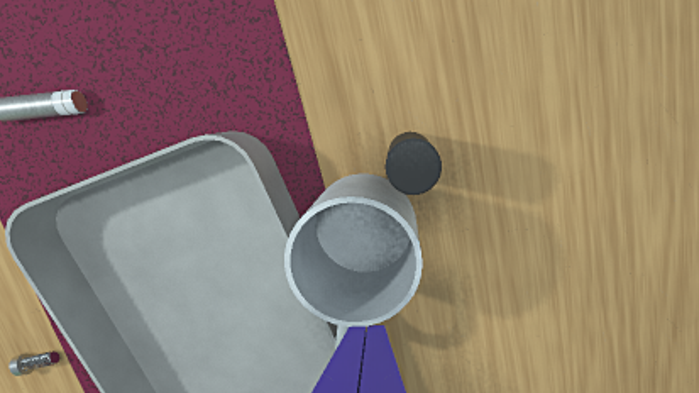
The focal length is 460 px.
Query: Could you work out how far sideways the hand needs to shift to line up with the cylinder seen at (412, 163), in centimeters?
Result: right by 2.0 cm
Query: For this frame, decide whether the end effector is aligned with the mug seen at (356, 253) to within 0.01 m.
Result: nope
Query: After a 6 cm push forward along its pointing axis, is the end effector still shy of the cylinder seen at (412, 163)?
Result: yep
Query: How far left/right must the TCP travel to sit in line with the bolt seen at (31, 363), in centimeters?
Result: left by 25.3 cm
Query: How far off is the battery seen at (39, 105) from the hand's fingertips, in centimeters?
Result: approximately 27.1 cm
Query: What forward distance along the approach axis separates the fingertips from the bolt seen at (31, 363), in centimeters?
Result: approximately 15.9 cm
